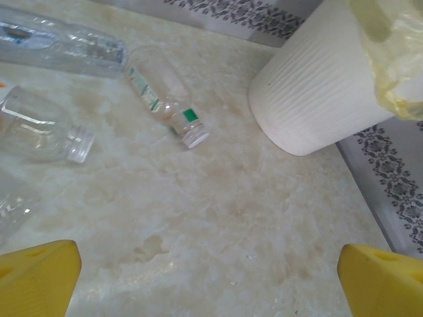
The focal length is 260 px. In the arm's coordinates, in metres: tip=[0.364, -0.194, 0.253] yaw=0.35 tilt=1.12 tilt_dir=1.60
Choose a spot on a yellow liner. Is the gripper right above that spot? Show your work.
Yellow liner: pixel (390, 59)
Going straight down, the gripper lands at: (80, 299)
Error right in the picture: about 0.260 m
Error up in the picture: about 0.274 m
Picture right, in the arm's axes = (cos(yaw), sin(yaw)) = (cos(0.35), sin(0.35)) = (0.939, 0.343)
Picture up, in the arm's axes = (-sin(yaw), cos(yaw)) = (-0.343, 0.939)
Move = error right * picture right + error up * picture up = 0.260 * (0.939, 0.343) + 0.274 * (-0.343, 0.939) = (0.150, 0.346) m
Target = tip + move = (0.364, -0.194) + (0.150, 0.346) = (0.514, 0.152) m
Distance to move = sqrt(0.150^2 + 0.346^2) = 0.377 m
Lined up (within 0.02 m)? 0.377 >= 0.02, so no
